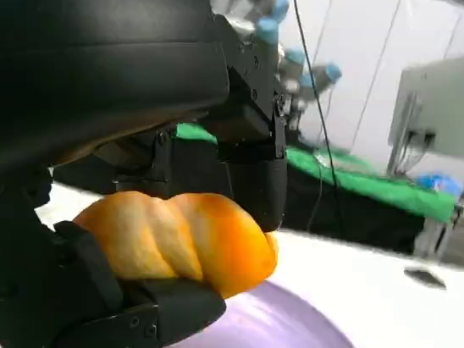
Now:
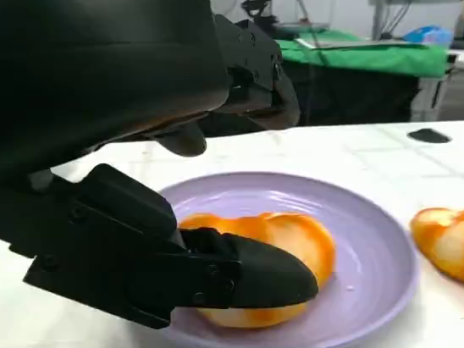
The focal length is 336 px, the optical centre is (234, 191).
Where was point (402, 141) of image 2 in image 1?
[397, 276]
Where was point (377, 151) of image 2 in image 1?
[367, 279]
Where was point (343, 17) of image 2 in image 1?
[363, 148]
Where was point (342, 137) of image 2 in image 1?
[335, 256]
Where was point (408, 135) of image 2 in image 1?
[405, 271]
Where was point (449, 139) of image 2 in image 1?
[445, 286]
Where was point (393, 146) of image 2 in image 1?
[386, 278]
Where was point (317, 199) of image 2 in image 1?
[286, 314]
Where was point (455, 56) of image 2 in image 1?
[463, 208]
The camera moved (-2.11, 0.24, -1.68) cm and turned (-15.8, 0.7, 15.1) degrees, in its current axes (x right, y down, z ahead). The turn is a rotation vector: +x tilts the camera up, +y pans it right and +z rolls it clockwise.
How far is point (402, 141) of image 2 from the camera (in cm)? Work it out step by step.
Same point in image 1: (397, 276)
Lens distortion: small
Corrected for the turn = (397, 276) rotated by (15.8, -0.7, -15.1) degrees = (394, 139)
Parallax in x = 394 − 402 = -8 px, too small to triangulate
Estimated depth ≈ 49.2 cm
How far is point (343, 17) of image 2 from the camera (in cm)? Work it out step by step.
Same point in image 1: (363, 148)
Lens distortion: small
Corrected for the turn = (363, 148) rotated by (15.8, -0.7, -15.1) degrees = (340, 13)
Parallax in y = 13 − 17 = -4 px, too small to triangulate
Estimated depth ≈ 196.9 cm
